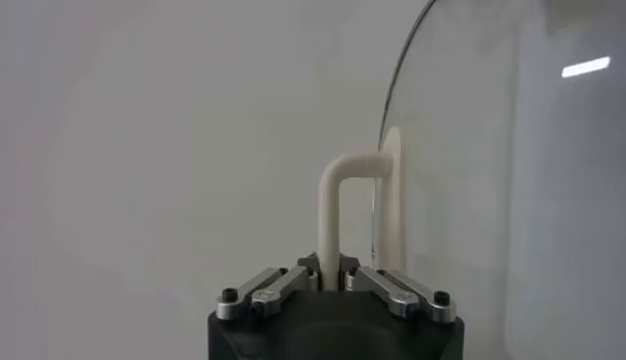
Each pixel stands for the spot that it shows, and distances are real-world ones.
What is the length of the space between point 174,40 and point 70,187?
0.317 metres

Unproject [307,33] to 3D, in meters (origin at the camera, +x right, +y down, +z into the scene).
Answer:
(-0.012, -0.254, 0.553)

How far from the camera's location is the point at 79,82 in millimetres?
559

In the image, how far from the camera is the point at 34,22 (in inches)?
21.96

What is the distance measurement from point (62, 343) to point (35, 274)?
0.438 feet

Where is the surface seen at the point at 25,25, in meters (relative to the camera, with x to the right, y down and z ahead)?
(-0.504, -0.271, 0.558)

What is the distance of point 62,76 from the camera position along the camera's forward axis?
0.559 m

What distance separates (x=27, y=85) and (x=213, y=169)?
36.0 cm

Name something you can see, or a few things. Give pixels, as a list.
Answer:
- glass lid (470, 175)

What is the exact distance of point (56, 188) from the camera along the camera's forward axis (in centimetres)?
56.4

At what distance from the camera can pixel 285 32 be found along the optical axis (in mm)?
553

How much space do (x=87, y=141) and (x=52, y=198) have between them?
120mm

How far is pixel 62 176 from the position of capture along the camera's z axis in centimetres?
56.3

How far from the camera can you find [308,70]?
55.5 cm

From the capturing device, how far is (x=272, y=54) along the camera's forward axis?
555 mm
